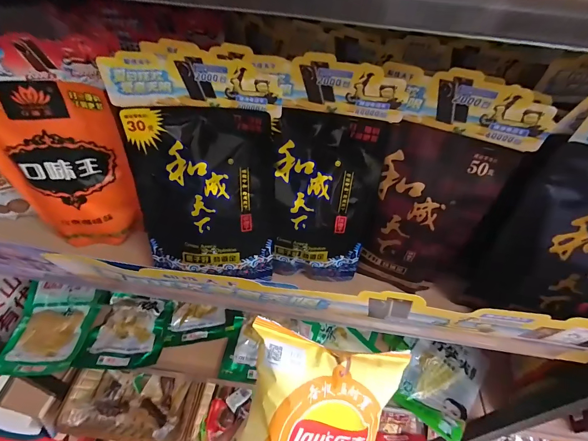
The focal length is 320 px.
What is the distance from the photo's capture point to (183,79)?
28.0 centimetres

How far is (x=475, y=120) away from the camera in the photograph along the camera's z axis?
0.269m

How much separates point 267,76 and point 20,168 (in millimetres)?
287

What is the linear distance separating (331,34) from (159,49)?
16.5 cm

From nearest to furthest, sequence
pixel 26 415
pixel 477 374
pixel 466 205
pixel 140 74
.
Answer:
pixel 140 74 < pixel 466 205 < pixel 477 374 < pixel 26 415

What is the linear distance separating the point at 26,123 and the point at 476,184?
44.3cm

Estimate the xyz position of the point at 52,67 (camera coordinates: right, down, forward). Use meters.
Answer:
(-0.222, -0.141, 0.292)

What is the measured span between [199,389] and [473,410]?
66.2 centimetres

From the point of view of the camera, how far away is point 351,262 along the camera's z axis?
0.394 metres

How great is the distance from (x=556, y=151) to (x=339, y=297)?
0.753 ft

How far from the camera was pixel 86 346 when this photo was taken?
65.3 centimetres

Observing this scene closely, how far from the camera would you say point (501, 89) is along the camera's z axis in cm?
24.7

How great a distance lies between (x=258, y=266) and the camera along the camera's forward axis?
0.390 metres

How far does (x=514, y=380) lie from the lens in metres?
0.646

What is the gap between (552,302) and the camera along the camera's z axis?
0.337 metres

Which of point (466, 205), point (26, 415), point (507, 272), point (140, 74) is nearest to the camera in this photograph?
point (140, 74)

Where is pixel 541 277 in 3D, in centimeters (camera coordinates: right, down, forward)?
(25.5, 5.9, 32.8)

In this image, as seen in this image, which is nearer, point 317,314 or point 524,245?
point 524,245

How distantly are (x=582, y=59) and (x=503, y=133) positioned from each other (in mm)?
92

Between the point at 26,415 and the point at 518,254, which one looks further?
the point at 26,415

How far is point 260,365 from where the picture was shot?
0.948ft

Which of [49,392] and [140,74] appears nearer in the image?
[140,74]

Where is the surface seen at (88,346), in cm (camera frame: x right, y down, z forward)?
(-42.0, 25.8, 65.0)
